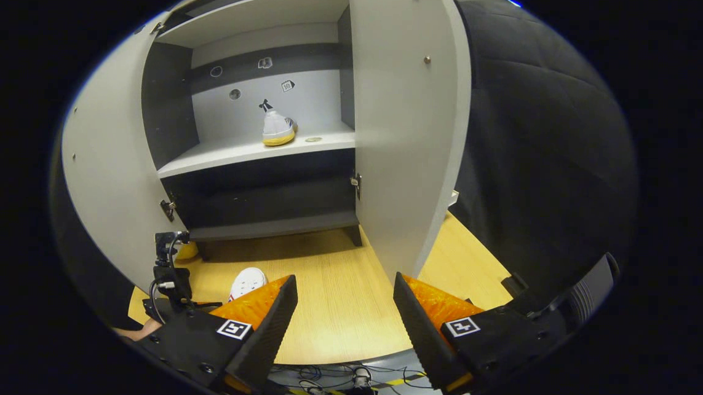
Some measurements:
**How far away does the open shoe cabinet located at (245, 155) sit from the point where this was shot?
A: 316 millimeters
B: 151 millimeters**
A

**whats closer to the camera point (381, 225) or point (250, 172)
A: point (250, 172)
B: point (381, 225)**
B

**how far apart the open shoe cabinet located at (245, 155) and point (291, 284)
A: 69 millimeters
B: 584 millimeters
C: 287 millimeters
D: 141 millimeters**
C

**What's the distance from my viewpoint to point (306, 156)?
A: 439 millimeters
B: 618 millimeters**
B

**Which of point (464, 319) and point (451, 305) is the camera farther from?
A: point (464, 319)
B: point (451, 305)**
B

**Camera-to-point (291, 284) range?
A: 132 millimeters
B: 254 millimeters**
A

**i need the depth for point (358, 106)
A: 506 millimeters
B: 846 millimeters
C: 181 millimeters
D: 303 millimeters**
D

